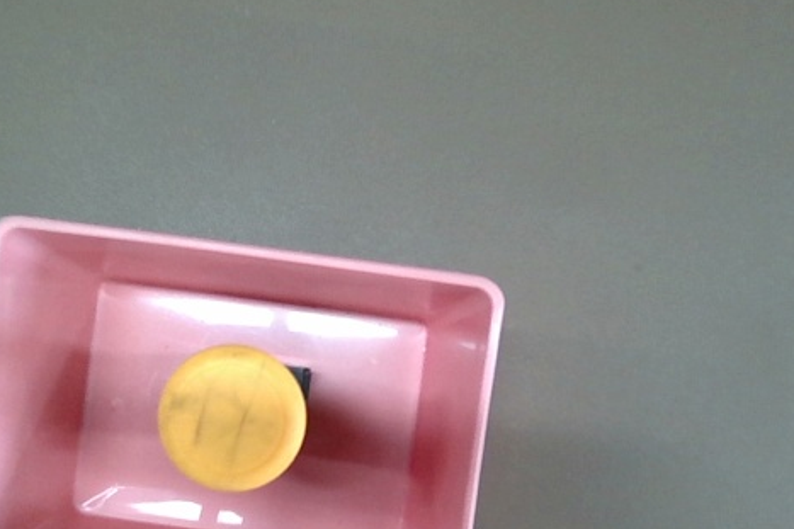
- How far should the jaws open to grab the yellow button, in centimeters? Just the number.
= 3.8
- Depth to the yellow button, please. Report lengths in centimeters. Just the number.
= 16.9
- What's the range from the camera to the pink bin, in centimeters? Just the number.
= 19.6
